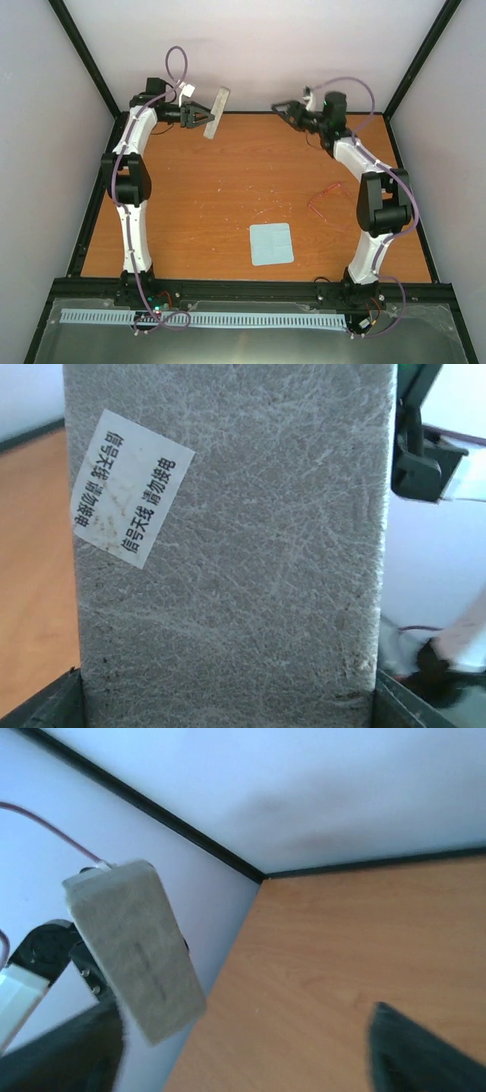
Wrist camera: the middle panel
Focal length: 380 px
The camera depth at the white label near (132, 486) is 7.1 centimeters.
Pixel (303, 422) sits 6.9 centimeters from the camera.
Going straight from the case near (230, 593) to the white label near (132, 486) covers 2.7 centimeters.
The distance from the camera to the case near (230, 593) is 7.3 centimeters.
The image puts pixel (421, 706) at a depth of 6.8 centimeters.
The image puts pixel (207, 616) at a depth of 7.3 centimeters.
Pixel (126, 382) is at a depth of 6.9 centimeters.
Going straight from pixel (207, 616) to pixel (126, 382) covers 4.7 centimeters.
